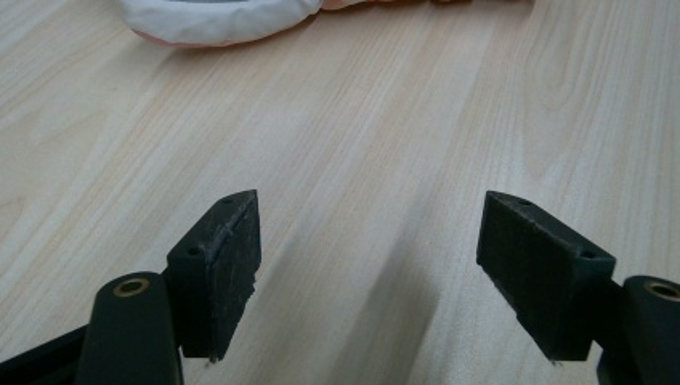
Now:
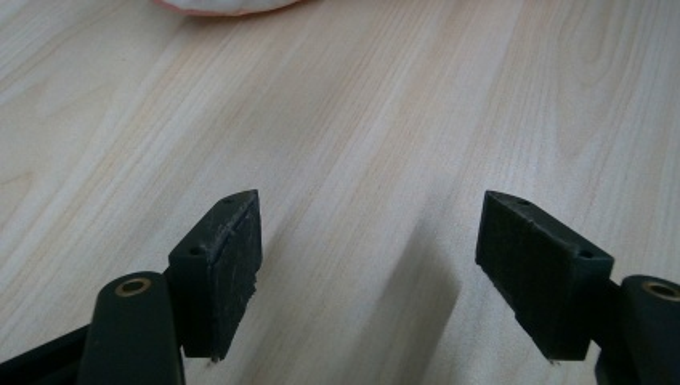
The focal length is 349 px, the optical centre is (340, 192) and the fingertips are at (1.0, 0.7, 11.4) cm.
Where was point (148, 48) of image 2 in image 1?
[138, 79]
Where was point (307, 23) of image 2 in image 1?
[288, 54]
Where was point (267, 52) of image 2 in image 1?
[250, 81]
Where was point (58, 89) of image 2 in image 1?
[51, 117]
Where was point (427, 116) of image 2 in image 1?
[402, 140]
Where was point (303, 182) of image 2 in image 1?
[284, 204]
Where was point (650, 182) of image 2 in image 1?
[611, 200]
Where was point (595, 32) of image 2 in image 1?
[559, 61]
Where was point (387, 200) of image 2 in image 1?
[363, 221]
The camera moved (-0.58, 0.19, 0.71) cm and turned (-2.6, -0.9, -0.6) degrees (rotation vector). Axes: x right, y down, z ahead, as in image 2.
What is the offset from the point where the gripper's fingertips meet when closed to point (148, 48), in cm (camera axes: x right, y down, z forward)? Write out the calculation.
Match in image 1: (138, 79)
Lens distortion: small
With the camera's turn undone = (138, 79) rotated by (2.6, 0.9, 0.6) degrees = (143, 60)
Shift in y = 60 - 48 = 12 px
Pixels from centre = 60 - 192 = -132 px
Depth = (focal length * move down - pixels from centre * move ahead) / shift = (349 * 0.19 - (-132) * 0.71) / 12 = (66.31 - (-93.72)) / 12 = 160.03 / 12 = 13.3 cm
Right of the camera = (x - centre x) * depth / focal length = (148 - 340) * 13.3 / 349 = -7.3 cm
Down from the camera = (y - centre y) * depth / focal length = (48 - 192) * 13.3 / 349 = -5.5 cm
Offset = (right, down, depth) - fingertips = (-7.3, -5.5, 13.3) - (1.0, 0.7, 11.4) = (-8.3, -6.2, 1.9) cm
Is that point where the fingertips would close? no
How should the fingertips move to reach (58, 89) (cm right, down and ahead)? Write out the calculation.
Match in image 1: (51, 117)
Lens distortion: small
With the camera's turn undone = (51, 117) rotated by (2.6, 0.9, 0.6) degrees = (58, 98)
Shift in y = 98 - 89 = 9 px, too small to triangulate
Depth ~ 12.9 cm
Right of the camera = (x - centre x) * depth / focal length = (58 - 340) * 12.9 / 349 = -10.4 cm
Down from the camera = (y - centre y) * depth / focal length = (89 - 192) * 12.9 / 349 = -3.8 cm
Offset = (right, down, depth) - fingertips = (-10.4, -3.8, 12.9) - (1.0, 0.7, 11.4) = (-11.4, -4.5, 1.5) cm
Is that point where the fingertips would close? no
